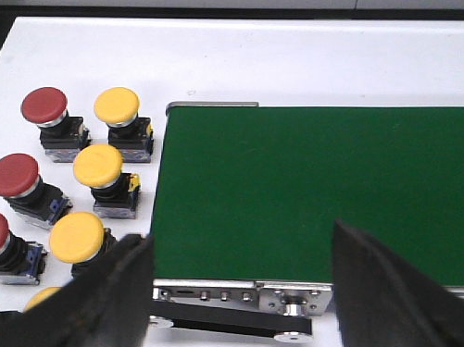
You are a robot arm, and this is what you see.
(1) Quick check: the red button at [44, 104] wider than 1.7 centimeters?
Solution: Yes.
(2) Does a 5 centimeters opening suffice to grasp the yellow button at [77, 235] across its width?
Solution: Yes.
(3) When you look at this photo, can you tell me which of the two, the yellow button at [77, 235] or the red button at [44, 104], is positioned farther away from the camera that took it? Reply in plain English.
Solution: In terms of distance to the camera, between the yellow button at [77, 235] and the red button at [44, 104] the larger belongs to the red button.
